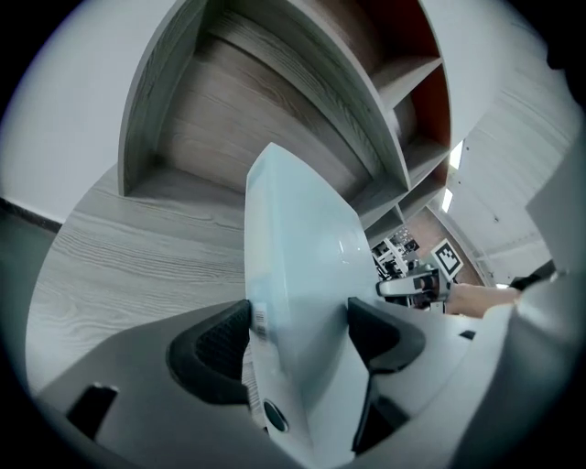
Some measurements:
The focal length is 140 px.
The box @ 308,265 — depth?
The camera is 8.3 cm from the box @ 308,265.
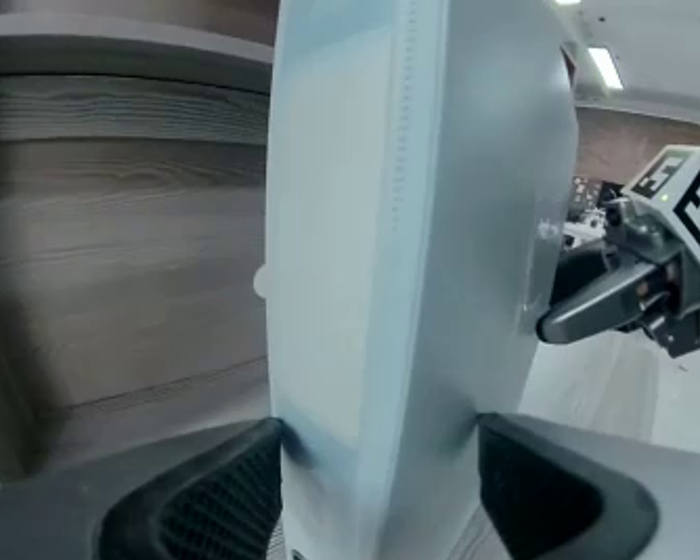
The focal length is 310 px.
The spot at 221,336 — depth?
The camera is 38.2 cm from the spot at 221,336.
